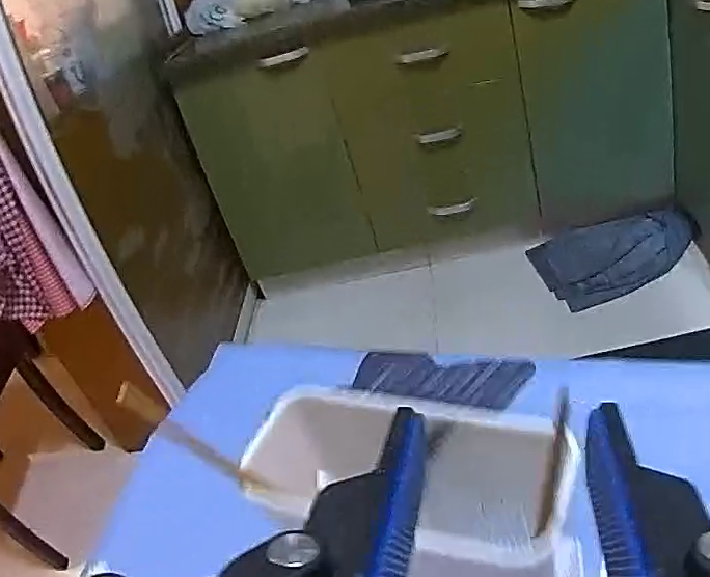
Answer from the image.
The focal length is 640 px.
From the camera's viewpoint, the farther of point <81, 255> and point <346, 308> is point <346, 308>.
From the viewpoint of this photo, point <64, 53> is 116 cm away.
Measured from the camera, point <677, 163> is 160 cm away.
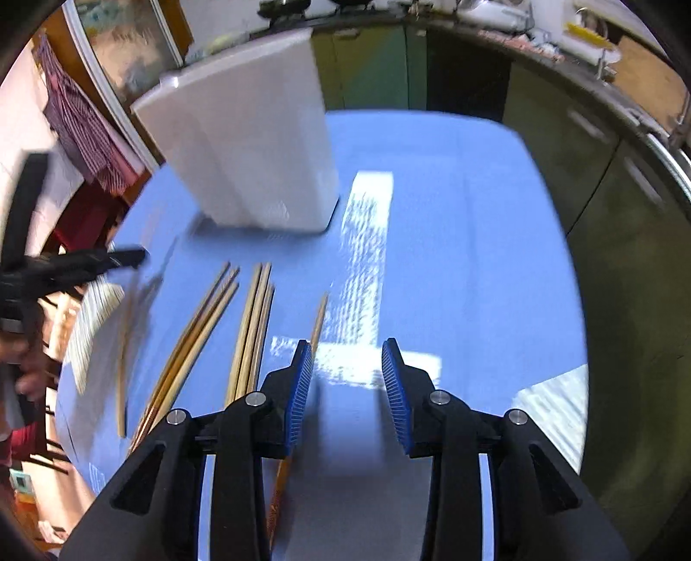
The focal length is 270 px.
From the camera's viewpoint, the farther of point <336, 71> and point <342, 402> is point <336, 71>.
From the viewpoint of this photo, point <458, 408> is 7 cm away.
Measured from the camera, point <569, 306> is 16 cm away.
